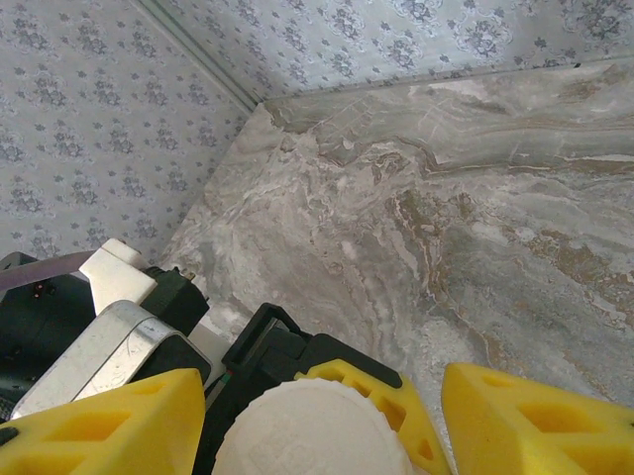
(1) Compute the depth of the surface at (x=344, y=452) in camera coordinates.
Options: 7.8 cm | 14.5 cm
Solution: 7.8 cm
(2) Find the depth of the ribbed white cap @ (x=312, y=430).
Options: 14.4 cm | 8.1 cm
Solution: 8.1 cm
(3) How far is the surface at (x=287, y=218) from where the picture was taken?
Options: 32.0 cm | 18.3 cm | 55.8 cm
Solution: 55.8 cm
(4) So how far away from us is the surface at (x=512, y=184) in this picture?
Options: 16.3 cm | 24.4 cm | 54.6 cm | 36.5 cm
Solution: 36.5 cm
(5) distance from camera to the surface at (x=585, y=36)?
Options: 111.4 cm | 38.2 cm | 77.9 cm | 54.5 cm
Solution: 38.2 cm
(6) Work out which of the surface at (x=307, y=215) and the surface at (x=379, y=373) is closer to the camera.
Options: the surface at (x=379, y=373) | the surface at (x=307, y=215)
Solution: the surface at (x=379, y=373)
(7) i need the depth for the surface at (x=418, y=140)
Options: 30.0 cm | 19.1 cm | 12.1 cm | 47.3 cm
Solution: 47.3 cm
